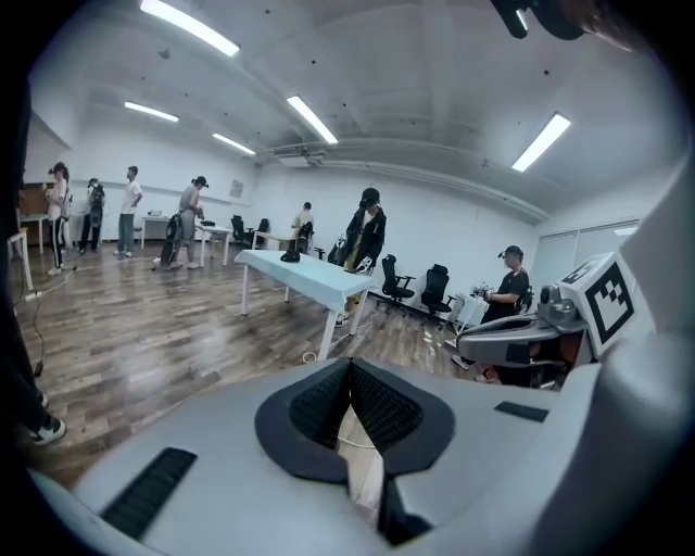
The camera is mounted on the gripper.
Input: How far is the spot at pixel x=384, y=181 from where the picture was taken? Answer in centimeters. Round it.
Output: 345 cm
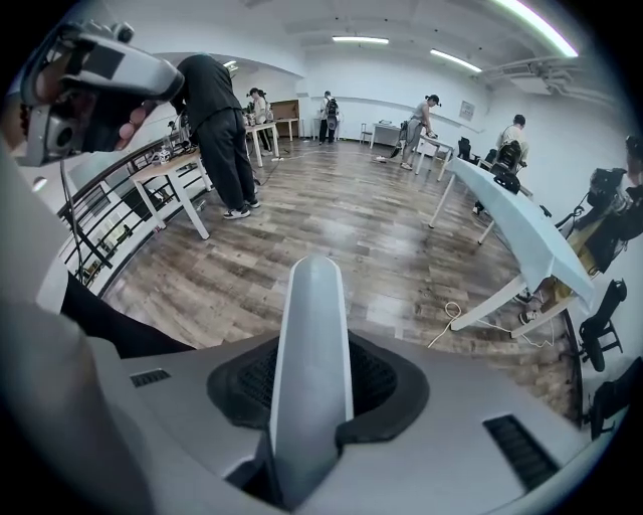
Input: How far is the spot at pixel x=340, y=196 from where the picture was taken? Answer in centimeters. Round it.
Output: 177 cm
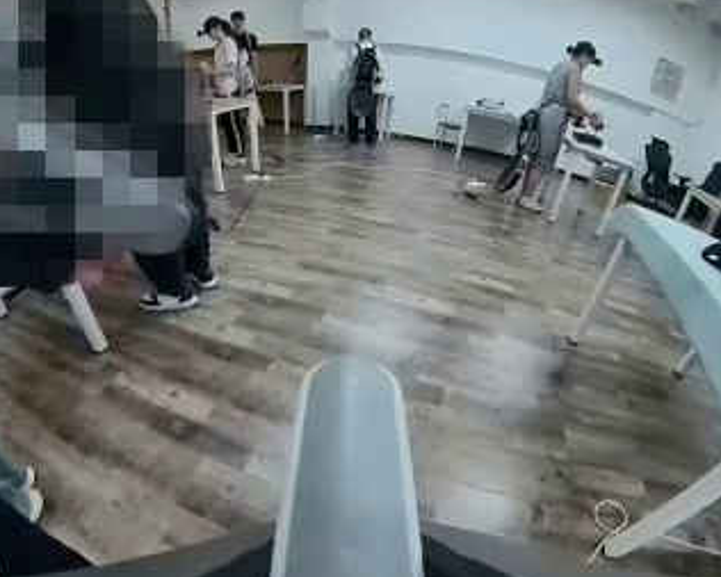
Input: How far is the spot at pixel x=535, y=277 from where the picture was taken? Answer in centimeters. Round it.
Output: 218 cm
